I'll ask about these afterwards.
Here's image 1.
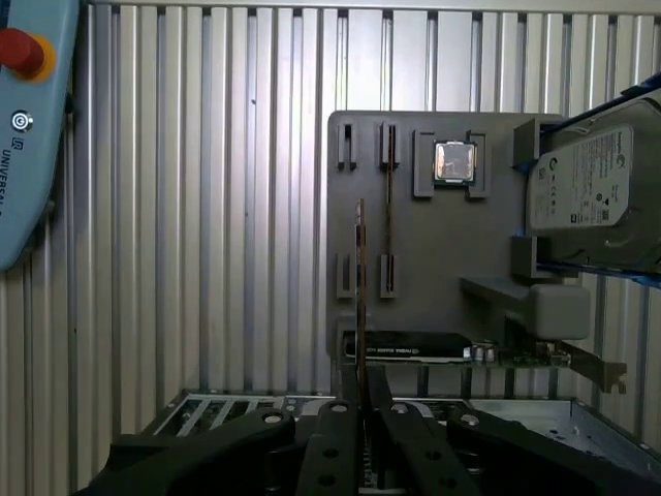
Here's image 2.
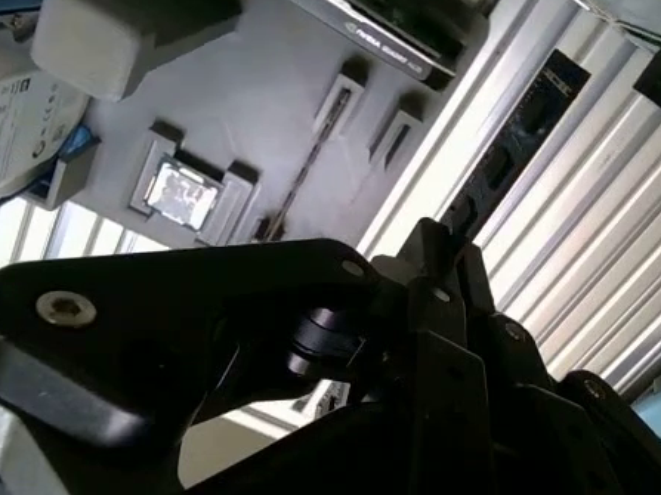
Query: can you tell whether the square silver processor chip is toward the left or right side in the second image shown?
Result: left
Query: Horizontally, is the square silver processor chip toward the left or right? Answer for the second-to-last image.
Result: right
